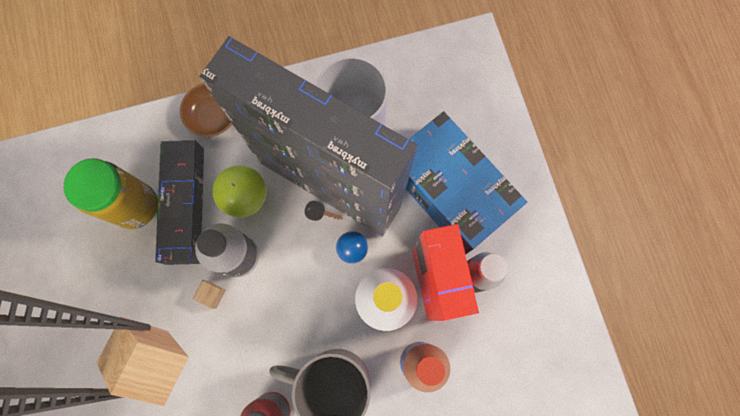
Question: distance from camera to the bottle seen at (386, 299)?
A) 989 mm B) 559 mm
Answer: B) 559 mm

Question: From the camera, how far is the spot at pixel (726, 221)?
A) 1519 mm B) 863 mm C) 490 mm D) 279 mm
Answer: A) 1519 mm

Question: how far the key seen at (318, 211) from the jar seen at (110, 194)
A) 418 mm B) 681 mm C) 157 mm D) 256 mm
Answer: D) 256 mm

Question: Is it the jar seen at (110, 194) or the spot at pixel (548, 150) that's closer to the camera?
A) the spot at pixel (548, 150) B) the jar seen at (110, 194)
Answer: B) the jar seen at (110, 194)

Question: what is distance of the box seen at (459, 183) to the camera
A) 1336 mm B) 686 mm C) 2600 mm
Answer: B) 686 mm

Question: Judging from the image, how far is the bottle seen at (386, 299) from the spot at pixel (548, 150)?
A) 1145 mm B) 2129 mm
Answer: A) 1145 mm

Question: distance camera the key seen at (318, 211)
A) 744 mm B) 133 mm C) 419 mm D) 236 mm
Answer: A) 744 mm

